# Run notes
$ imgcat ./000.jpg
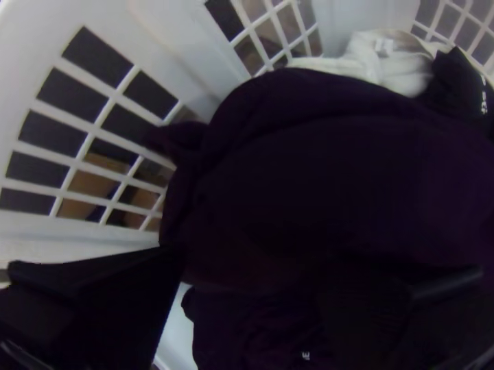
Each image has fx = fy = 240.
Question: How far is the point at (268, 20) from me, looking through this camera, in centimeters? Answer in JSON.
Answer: {"result_cm": 13.4}

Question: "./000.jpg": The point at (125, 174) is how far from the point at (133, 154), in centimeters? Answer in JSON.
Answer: {"result_cm": 1.5}

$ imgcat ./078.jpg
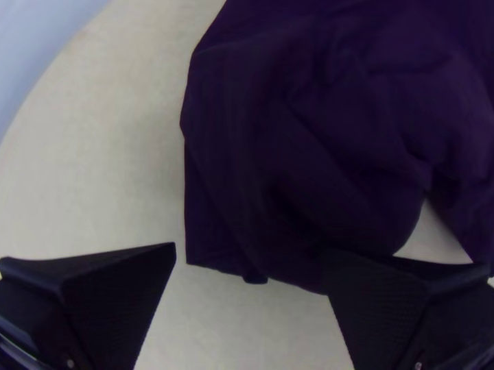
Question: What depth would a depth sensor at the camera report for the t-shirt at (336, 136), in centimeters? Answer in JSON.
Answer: {"result_cm": 11.3}

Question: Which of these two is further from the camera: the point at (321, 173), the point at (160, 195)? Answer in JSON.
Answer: {"result": "point at (160, 195)"}

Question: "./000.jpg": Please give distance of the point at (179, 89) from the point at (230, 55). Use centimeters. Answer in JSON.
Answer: {"result_cm": 4.1}

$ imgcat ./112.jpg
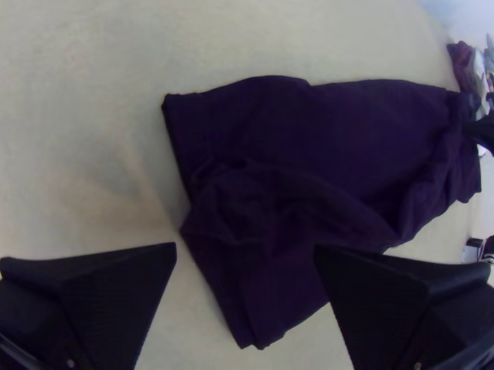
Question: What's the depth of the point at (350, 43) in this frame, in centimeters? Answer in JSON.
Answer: {"result_cm": 19.8}

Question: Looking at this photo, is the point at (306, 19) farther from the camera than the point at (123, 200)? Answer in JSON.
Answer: {"result": true}

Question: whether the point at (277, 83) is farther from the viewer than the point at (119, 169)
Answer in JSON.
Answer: {"result": true}

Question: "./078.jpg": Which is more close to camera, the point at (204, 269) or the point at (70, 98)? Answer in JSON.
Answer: {"result": "point at (204, 269)"}

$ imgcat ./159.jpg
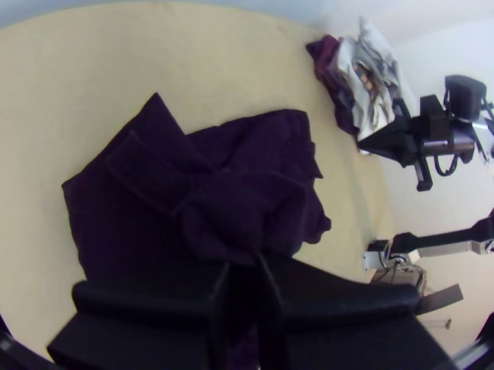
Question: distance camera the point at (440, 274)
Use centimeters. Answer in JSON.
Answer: {"result_cm": 108.5}

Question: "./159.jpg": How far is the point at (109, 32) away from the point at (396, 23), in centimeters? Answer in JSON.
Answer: {"result_cm": 108.3}

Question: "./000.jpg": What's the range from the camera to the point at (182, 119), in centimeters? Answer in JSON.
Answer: {"result_cm": 14.7}

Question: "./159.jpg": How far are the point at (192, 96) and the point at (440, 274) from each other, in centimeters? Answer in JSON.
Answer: {"result_cm": 170.8}

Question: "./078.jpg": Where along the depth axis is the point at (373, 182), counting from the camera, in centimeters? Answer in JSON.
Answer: {"result_cm": 11.4}

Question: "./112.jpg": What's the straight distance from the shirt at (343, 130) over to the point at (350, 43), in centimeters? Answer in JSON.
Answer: {"result_cm": 11.3}

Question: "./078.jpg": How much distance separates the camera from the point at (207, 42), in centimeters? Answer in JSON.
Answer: {"result_cm": 14.9}

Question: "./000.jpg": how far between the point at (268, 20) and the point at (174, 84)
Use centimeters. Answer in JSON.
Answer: {"result_cm": 7.9}

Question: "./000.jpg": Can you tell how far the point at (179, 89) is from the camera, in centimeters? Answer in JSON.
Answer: {"result_cm": 12.9}

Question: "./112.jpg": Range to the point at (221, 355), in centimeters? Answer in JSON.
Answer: {"result_cm": 15.2}

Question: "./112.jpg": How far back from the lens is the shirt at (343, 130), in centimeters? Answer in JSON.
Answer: {"result_cm": 17.1}

